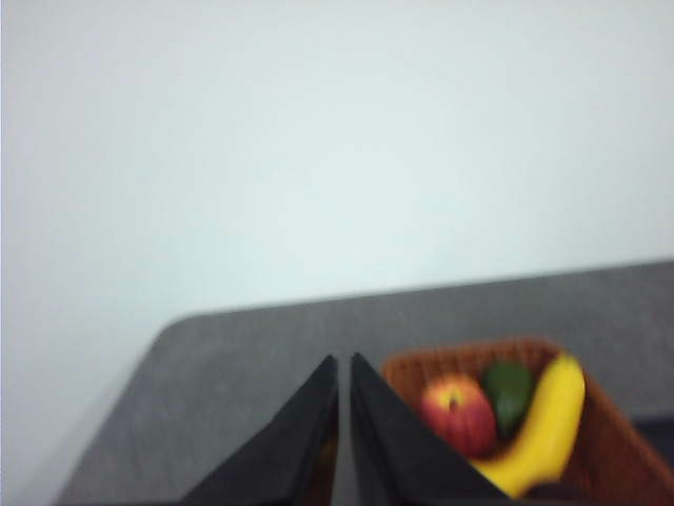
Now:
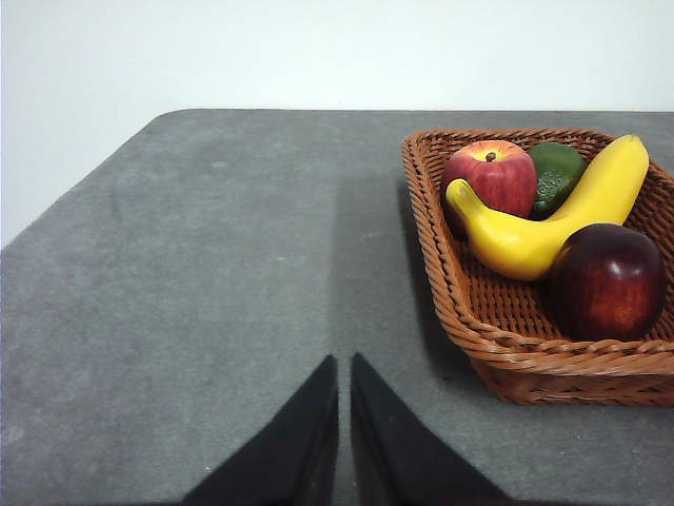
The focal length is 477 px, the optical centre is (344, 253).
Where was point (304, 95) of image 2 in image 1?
[291, 292]
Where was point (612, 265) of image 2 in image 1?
out of view
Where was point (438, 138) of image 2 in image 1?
[411, 365]
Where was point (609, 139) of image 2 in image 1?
[551, 353]
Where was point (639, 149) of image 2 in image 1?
[574, 376]
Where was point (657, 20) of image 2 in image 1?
[582, 199]
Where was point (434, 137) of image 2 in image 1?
[408, 364]
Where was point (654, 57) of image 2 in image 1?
[587, 226]
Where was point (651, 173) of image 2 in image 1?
[589, 393]
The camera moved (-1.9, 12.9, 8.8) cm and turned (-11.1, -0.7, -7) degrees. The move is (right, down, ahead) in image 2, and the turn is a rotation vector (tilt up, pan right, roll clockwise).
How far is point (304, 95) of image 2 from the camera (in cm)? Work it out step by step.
In image 1: (291, 292)
Lens distortion: small
With the camera's turn undone = (291, 292) rotated by (11.1, 0.7, 7) degrees = (298, 193)
Disparity in y = 193 − 95 = 98 px
Pixels from centre = 193 − 253 = -60 px
Depth = (focal length × move down − pixels from centre × move ahead) ÷ disparity = (477 × 12.9 − (-60) × 8.8) ÷ 98 = (6153.3 − (-528)) ÷ 98 = 6681.3 ÷ 98 = 68.2 cm
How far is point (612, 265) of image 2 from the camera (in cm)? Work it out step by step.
In image 1: out of view, so can't triangulate
Depth by eye ≈ 25.9 cm
